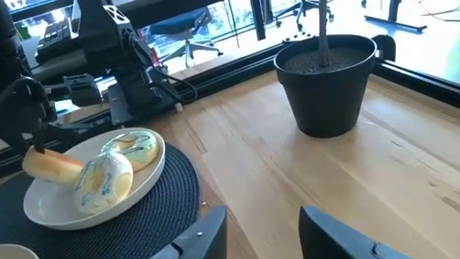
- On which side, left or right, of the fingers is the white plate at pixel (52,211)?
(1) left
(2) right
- (1)
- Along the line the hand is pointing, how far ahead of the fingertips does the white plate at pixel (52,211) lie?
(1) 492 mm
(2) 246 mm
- (2)
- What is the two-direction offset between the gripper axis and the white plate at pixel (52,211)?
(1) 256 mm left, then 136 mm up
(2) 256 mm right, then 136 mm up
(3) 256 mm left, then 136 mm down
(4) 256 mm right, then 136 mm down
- (3)
